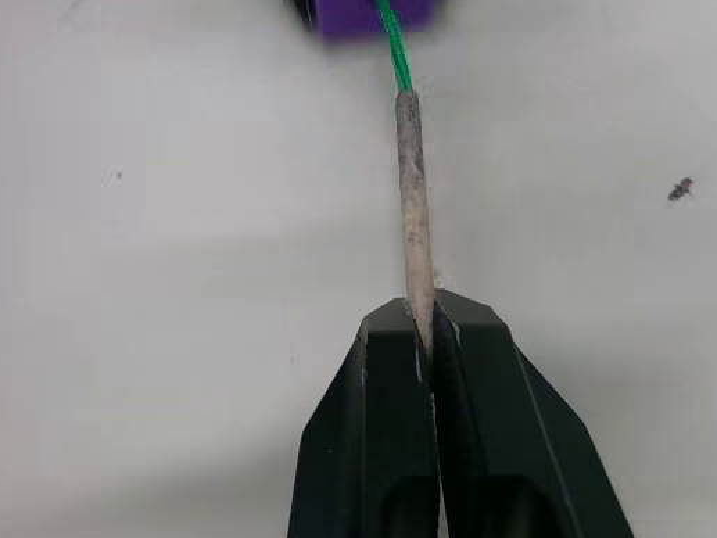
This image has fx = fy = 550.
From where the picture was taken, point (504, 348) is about 0.073 m away.
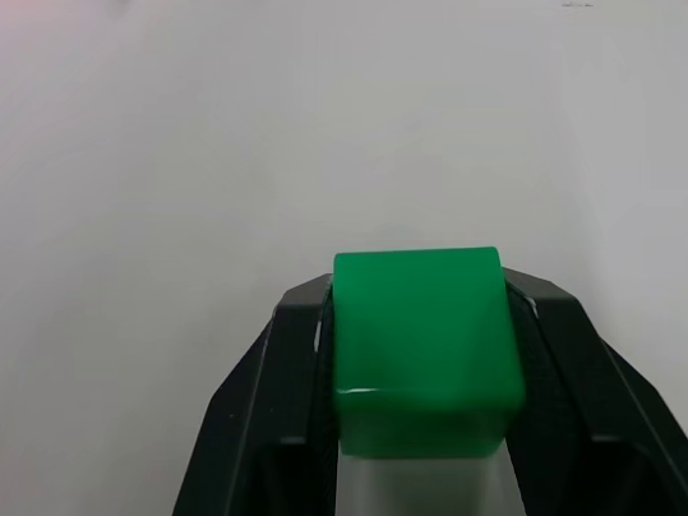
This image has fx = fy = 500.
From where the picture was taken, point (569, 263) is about 0.115 m away.
